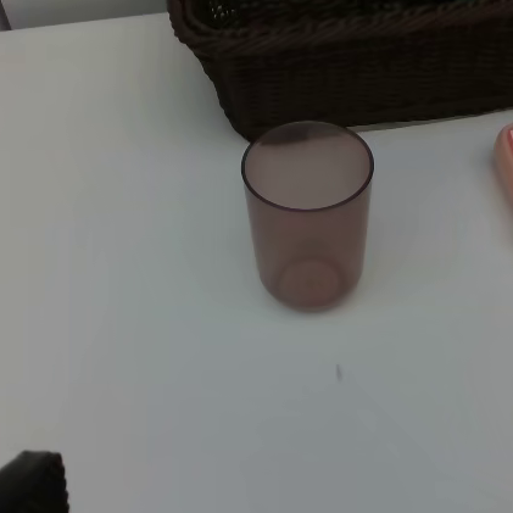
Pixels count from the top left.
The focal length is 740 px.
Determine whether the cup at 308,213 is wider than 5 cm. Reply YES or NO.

YES

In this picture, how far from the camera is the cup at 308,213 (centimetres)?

35.7 cm

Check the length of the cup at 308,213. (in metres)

0.107 m

